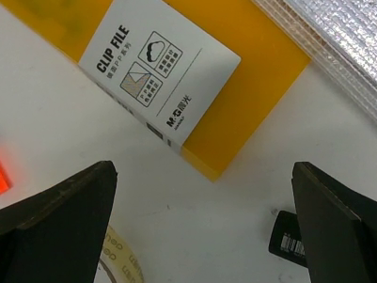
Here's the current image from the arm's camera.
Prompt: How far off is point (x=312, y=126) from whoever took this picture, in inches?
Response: Depth: 6.6 in.

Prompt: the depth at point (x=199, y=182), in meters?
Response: Roughly 0.200 m from the viewpoint.

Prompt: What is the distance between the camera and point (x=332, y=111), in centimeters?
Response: Depth: 16.4 cm.

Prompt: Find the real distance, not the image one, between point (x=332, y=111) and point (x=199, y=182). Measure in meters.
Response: Close to 0.079 m.

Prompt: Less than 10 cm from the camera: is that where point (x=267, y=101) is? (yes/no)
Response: No.

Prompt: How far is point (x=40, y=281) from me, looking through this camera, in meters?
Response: About 0.093 m.

